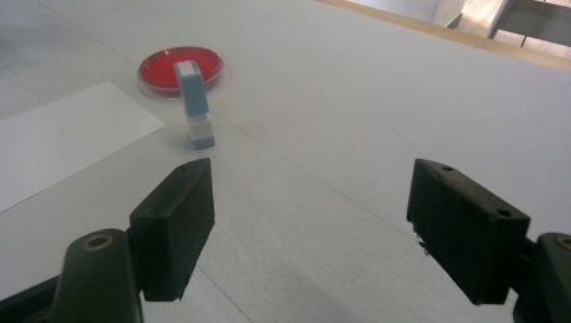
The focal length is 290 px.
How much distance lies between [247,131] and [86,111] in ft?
0.470

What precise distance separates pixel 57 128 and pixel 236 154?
0.151 metres

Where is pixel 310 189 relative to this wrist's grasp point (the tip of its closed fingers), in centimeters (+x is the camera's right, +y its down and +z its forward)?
(0.8, 1.2, 8.1)

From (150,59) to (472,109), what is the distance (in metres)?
0.306

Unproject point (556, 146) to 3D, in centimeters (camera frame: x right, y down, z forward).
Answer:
(21.3, -1.2, 22.8)

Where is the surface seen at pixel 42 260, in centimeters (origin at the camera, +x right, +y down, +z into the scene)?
(-13.1, 5.4, 15.7)

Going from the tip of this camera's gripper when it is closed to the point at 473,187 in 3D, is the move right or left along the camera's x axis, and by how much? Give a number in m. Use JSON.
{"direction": "right", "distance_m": 0.041}

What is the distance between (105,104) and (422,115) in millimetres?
279

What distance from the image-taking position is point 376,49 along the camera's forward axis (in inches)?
13.48

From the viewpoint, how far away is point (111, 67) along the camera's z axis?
0.304 metres

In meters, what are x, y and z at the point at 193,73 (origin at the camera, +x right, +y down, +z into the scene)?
(-0.056, -0.054, 0.180)

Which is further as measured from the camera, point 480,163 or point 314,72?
point 314,72

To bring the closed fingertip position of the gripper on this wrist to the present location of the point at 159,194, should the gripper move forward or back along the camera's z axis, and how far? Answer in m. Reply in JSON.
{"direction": "back", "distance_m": 0.037}

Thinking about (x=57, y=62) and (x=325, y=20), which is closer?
(x=57, y=62)

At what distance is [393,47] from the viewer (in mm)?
347

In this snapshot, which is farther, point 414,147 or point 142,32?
point 142,32

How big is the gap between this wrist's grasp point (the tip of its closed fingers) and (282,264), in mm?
67

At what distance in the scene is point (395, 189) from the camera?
0.639 feet

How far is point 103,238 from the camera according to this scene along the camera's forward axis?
64 millimetres

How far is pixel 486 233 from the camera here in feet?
0.219

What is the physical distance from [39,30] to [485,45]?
58.9cm

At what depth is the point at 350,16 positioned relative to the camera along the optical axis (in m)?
0.417

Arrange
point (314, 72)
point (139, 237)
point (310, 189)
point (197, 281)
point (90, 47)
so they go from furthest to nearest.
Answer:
point (90, 47), point (314, 72), point (310, 189), point (197, 281), point (139, 237)

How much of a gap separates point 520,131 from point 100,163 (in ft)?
1.081

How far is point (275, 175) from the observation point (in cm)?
20.1

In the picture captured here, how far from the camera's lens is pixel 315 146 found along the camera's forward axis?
0.223 metres

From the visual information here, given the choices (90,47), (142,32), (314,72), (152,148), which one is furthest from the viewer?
(142,32)
